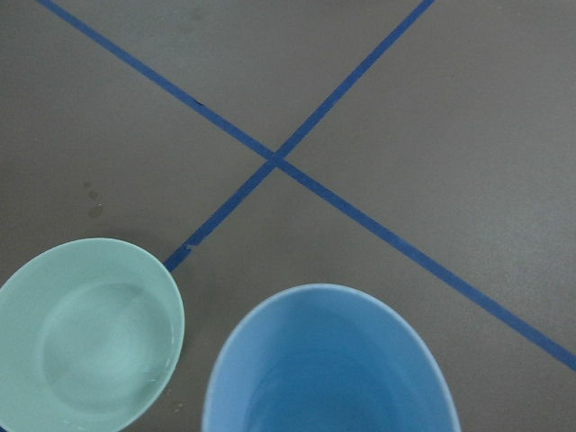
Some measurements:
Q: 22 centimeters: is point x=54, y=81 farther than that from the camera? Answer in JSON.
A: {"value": true}
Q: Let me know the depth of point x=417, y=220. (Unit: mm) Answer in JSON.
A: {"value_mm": 331}
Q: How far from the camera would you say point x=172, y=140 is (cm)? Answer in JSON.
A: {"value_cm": 36.2}
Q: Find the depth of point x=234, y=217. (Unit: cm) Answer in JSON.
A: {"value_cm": 32.9}
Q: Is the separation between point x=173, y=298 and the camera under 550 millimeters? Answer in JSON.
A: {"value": true}
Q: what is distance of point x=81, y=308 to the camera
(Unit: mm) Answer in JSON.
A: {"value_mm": 290}
